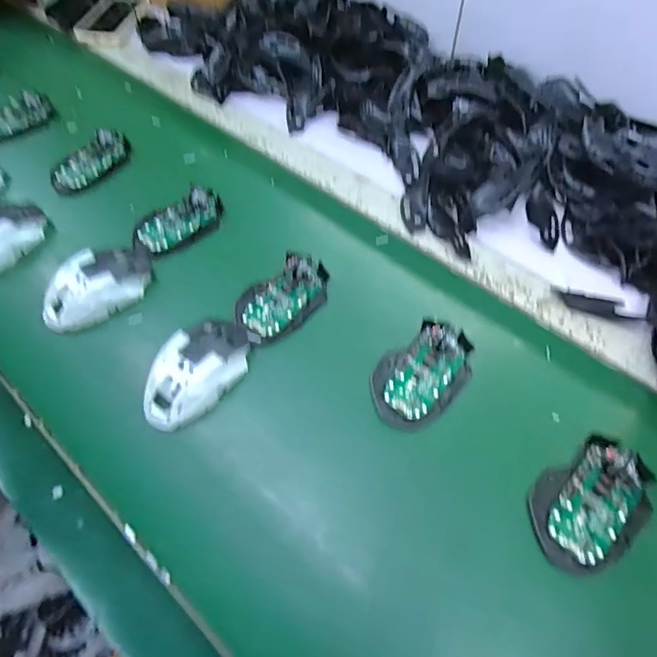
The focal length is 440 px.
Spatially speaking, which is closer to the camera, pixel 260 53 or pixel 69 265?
pixel 69 265

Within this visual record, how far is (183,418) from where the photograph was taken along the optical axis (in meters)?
0.41

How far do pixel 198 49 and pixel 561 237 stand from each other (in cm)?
64.1

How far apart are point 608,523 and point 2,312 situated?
24.99 inches

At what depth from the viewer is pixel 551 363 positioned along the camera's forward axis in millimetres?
439

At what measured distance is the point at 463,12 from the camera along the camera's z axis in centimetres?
58.7

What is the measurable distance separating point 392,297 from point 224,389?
0.20 m

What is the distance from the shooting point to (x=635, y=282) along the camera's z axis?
0.48 m

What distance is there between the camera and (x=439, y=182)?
1.833 ft

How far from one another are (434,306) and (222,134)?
0.40 metres

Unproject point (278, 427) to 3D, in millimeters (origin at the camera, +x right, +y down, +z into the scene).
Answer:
(-45, 90, 415)

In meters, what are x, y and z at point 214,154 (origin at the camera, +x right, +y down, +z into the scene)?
(-0.157, -0.241, 0.611)

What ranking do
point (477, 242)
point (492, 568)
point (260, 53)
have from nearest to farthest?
point (492, 568) < point (477, 242) < point (260, 53)

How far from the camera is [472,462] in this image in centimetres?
42.4

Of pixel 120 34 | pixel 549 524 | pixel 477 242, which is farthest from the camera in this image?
pixel 120 34

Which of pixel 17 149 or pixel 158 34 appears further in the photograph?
pixel 158 34

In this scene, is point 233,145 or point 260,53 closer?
point 233,145

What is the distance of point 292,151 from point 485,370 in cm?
39.7

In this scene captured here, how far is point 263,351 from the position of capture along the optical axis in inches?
17.85

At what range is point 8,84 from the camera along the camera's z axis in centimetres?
69.5

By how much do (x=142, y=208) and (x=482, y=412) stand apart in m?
0.46

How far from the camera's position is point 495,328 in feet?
1.51

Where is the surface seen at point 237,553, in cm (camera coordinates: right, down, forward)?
(-7.5, 18.7, 37.8)
